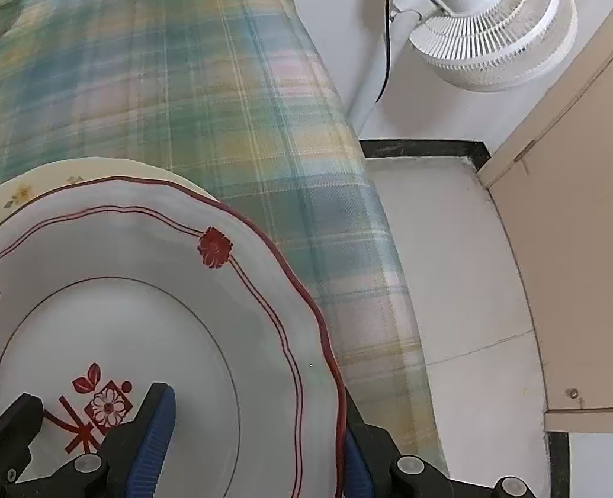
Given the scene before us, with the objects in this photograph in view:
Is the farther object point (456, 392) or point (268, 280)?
point (456, 392)

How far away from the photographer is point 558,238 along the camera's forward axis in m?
0.90

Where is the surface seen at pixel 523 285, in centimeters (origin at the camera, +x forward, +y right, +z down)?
(107.5, 74.1, 9.4)

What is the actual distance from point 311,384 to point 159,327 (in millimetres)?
61

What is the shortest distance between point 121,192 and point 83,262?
32 mm

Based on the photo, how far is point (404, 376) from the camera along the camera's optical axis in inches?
6.76

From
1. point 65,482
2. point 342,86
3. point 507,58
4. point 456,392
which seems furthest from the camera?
point 456,392

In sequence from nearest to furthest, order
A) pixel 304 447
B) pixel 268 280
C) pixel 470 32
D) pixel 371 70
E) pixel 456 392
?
pixel 304 447
pixel 268 280
pixel 470 32
pixel 371 70
pixel 456 392

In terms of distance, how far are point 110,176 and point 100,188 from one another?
1.7 cm

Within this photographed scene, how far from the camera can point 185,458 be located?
0.344 feet

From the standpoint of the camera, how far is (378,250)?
0.20 m

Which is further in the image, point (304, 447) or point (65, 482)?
point (304, 447)

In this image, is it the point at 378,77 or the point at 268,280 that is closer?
the point at 268,280

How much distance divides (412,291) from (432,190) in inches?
13.81

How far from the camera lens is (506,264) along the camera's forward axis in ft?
3.57

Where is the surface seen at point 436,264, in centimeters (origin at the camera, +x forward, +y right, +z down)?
(104.3, 38.8, 3.8)

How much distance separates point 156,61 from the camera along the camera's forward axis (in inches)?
9.00

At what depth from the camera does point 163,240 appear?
4.85 inches

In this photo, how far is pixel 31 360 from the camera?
11.2cm

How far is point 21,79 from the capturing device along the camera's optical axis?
0.21 metres

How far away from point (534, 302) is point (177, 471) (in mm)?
1219

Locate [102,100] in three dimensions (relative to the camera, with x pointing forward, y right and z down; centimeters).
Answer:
(20.9, -13.4, -10.9)

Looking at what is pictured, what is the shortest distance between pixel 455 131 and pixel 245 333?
3.770ft
